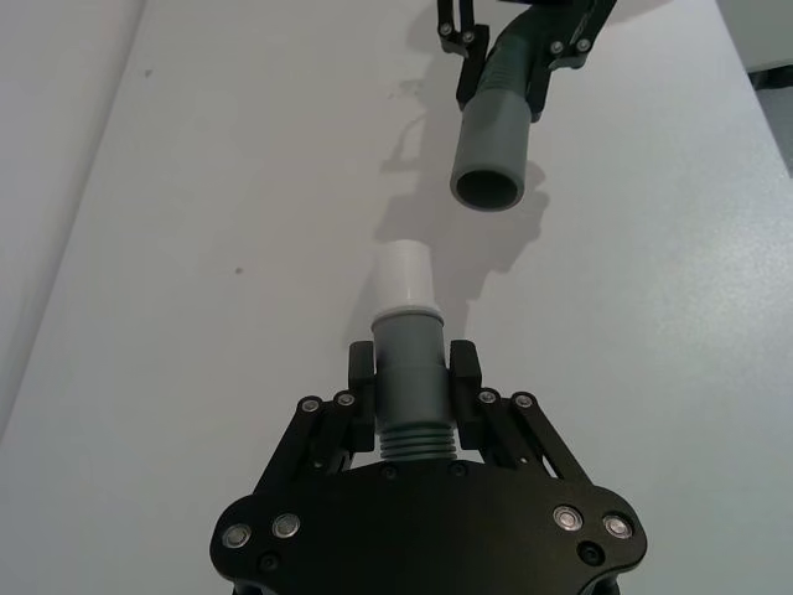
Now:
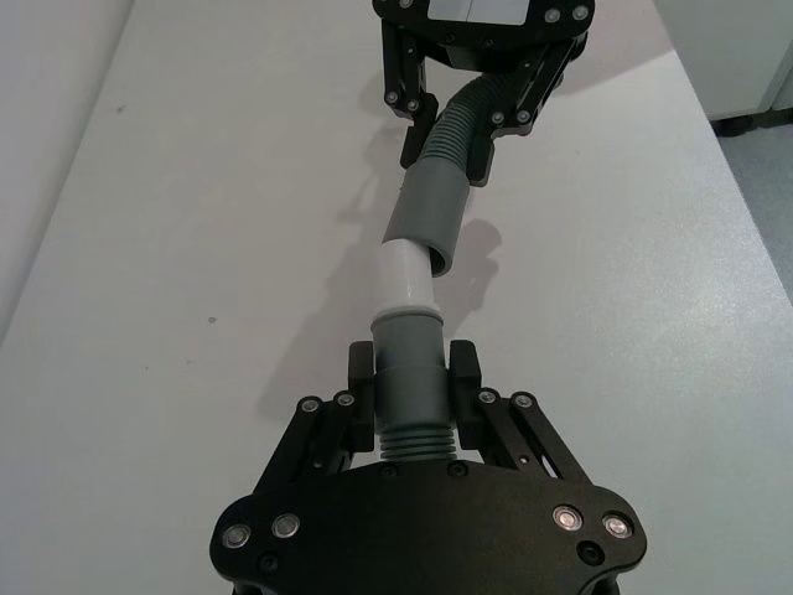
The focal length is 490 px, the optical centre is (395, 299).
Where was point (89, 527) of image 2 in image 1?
[136, 459]
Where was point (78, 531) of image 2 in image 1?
[127, 462]
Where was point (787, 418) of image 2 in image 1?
out of view
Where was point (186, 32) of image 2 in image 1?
out of view
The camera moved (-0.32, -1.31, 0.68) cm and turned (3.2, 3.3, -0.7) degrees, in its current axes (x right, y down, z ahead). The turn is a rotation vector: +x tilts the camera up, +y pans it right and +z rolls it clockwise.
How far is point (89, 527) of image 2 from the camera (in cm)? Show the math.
Same point in image 1: (136, 459)
Lens distortion: small
With the camera's turn undone = (136, 459) rotated by (-3.2, -3.3, 0.7) degrees = (91, 492)
Disparity in y = 492 - 527 = -35 px
Pixels from centre = 492 - 299 = 193 px
Depth = (focal length × move down - pixels from centre × move ahead) / disparity = (490 × (-1.31) - 193 × 0.68) / (-35) = (-641.9 - 131.24) / (-35) = -773.14 / (-35) = 22.1 cm
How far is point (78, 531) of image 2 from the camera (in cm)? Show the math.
Same point in image 1: (127, 462)
Lens distortion: small
With the camera's turn undone = (127, 462) rotated by (-3.2, -3.3, 0.7) degrees = (81, 496)
Disparity in y = 496 - 531 = -35 px
Pixels from centre = 496 - 299 = 197 px
Depth = (focal length × move down - pixels from centre × move ahead) / disparity = (490 × (-1.31) - 197 × 0.68) / (-35) = (-641.9 - 133.96) / (-35) = -775.86 / (-35) = 22.2 cm
